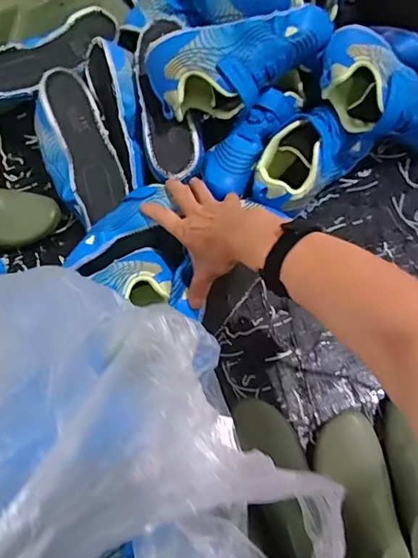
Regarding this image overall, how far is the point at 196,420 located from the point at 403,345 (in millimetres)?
150

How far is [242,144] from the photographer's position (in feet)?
2.040

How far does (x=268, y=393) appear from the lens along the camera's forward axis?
547 mm

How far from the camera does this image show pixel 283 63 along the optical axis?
1.985 feet

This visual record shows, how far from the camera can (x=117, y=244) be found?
1.857 feet

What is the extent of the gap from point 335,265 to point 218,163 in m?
0.290

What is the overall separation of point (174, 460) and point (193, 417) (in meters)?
0.038

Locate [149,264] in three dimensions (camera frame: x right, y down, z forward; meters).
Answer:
(-0.068, -0.013, 0.551)

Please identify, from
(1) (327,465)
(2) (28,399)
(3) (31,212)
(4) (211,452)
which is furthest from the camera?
(3) (31,212)

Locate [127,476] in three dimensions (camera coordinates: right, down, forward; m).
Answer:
(-0.037, 0.089, 0.199)

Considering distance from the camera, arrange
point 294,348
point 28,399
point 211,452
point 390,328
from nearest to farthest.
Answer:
point 28,399 → point 211,452 → point 390,328 → point 294,348

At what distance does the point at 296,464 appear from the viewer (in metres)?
0.493

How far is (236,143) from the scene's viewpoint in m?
0.622

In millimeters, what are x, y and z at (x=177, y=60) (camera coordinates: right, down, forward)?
(-37, -238, 587)

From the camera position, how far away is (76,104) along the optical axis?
2.062 ft

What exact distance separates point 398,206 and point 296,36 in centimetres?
24.1

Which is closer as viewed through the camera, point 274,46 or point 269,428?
point 269,428

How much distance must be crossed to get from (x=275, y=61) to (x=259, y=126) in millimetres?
69

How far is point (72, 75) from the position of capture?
2.084 feet

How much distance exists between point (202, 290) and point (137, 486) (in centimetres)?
34.9

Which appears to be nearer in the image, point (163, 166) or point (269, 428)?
point (269, 428)

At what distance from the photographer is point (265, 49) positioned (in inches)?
22.89

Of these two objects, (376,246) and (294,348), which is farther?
(376,246)
